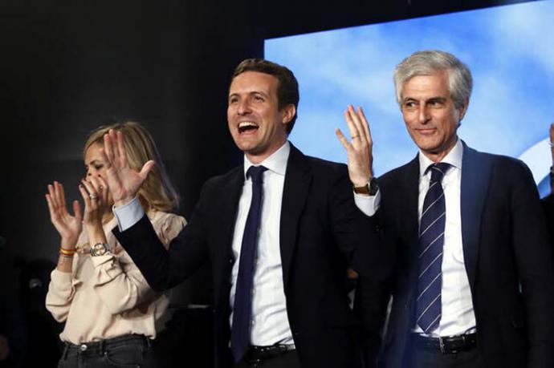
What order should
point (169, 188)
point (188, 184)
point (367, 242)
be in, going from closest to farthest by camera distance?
point (367, 242) → point (169, 188) → point (188, 184)

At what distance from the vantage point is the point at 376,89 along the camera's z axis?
6.80m

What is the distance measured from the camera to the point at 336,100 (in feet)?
22.7

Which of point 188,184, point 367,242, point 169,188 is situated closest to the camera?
point 367,242

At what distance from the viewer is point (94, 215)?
554 centimetres

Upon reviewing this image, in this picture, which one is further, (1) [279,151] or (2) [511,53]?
(2) [511,53]

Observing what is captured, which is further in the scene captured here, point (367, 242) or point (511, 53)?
point (511, 53)

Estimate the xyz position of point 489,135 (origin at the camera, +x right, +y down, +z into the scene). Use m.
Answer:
(0.86, -0.20, 6.45)

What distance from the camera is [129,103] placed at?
26.6ft

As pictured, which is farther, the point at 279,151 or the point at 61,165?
the point at 61,165

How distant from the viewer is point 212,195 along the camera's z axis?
209 inches

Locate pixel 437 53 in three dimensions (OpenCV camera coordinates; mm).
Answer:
(498, -405, 4922)

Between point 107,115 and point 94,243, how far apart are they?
2794mm

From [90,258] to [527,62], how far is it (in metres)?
1.89

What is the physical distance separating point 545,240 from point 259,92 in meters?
1.20

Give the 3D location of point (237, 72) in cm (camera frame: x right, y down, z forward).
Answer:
(-13, -38, 539)

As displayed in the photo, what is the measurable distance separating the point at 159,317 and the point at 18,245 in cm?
287

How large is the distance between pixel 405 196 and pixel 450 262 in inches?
14.0

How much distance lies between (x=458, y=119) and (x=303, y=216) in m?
0.57

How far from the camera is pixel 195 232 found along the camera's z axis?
531 cm

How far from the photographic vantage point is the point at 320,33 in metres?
7.12

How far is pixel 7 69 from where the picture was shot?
859 centimetres

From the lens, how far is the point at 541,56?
6289mm
